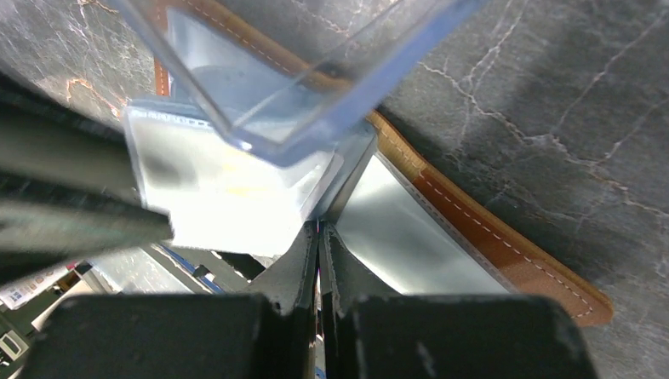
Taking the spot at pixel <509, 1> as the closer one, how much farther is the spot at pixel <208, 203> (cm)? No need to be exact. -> roughly 5 centimetres
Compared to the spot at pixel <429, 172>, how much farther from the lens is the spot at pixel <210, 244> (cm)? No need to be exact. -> roughly 4 centimetres
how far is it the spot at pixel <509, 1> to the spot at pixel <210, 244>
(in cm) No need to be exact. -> roughly 12 centimetres
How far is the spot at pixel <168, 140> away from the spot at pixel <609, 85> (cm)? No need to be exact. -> roughly 11 centimetres
